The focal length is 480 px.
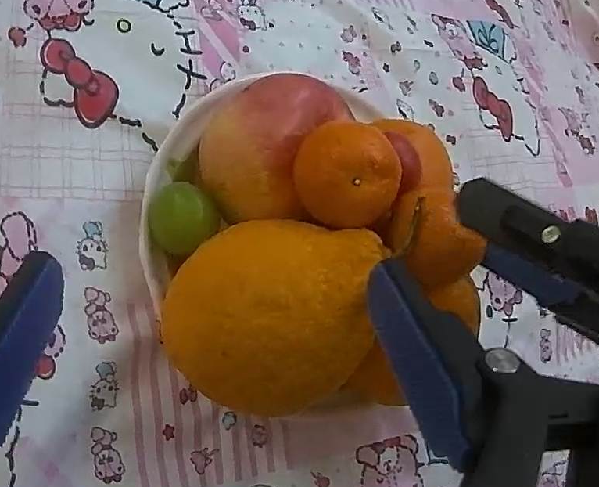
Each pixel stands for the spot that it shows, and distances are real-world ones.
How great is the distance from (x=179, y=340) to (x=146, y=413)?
64mm

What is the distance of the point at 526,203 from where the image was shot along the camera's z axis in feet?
0.512

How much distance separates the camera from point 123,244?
23.0 centimetres

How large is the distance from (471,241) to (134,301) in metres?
0.159

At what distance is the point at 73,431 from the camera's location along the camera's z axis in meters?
0.194

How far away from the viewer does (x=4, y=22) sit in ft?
0.693

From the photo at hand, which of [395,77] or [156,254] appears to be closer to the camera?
[156,254]

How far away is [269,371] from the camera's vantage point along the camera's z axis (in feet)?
0.564

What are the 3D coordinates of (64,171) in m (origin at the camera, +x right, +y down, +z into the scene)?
(-0.118, -0.033, 0.220)

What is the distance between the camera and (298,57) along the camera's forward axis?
0.316 meters

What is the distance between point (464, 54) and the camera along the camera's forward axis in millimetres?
388

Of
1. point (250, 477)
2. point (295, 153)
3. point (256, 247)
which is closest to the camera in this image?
point (256, 247)

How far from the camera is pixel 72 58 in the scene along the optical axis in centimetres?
23.2

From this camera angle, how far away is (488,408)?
0.082 meters

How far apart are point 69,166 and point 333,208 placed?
135 millimetres

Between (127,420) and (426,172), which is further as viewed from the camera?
(426,172)

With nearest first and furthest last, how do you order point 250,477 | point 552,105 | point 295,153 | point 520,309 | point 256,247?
point 256,247 → point 295,153 → point 250,477 → point 520,309 → point 552,105

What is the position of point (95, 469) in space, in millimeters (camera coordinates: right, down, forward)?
(-89, 113, 198)

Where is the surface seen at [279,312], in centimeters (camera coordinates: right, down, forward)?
(-0.6, 2.4, 16.9)

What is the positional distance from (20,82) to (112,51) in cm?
5.9

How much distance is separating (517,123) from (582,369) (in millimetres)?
229

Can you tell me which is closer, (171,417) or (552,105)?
(171,417)

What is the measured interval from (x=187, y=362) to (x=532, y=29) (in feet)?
1.702
